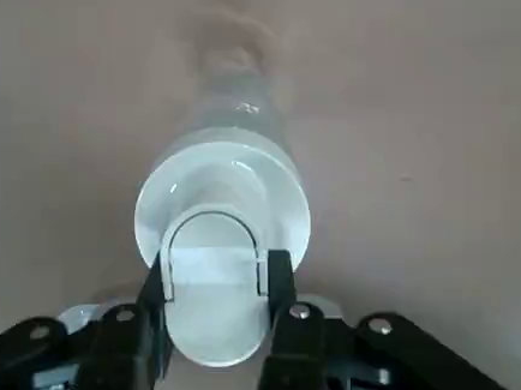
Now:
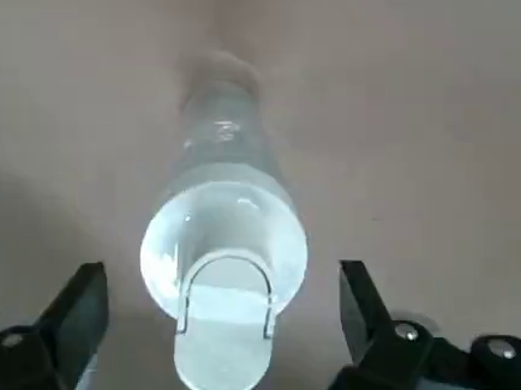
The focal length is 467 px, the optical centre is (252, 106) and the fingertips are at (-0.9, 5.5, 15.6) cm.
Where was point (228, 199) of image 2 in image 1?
[217, 161]
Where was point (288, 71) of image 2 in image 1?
[296, 32]
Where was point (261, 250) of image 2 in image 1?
[247, 210]
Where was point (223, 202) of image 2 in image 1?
[212, 164]
